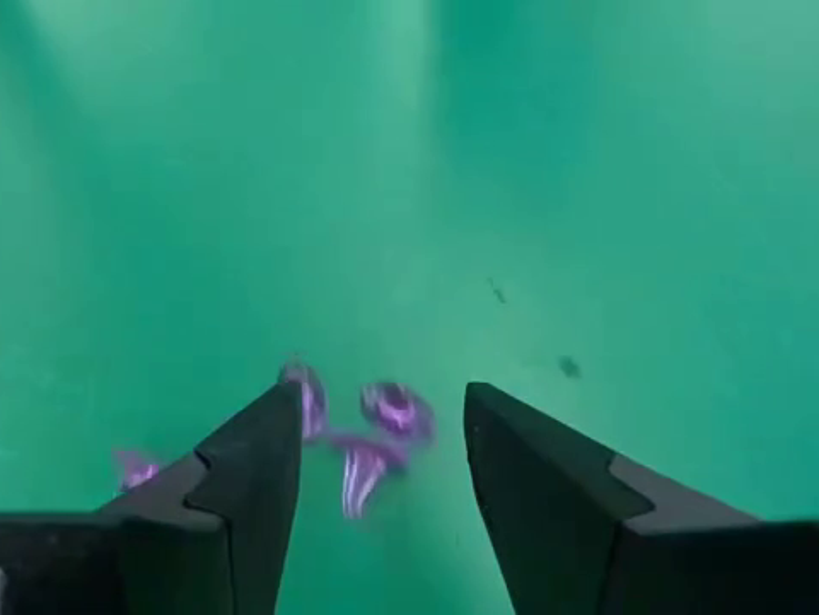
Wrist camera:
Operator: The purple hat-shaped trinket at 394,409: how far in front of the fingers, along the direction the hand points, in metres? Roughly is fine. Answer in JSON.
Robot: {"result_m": 0.05}
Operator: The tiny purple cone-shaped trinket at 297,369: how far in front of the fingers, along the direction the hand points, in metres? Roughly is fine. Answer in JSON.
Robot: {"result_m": 0.06}
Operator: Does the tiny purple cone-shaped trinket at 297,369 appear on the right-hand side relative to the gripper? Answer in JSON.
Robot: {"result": false}
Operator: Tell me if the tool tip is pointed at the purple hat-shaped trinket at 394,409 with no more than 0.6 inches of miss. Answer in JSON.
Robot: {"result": false}
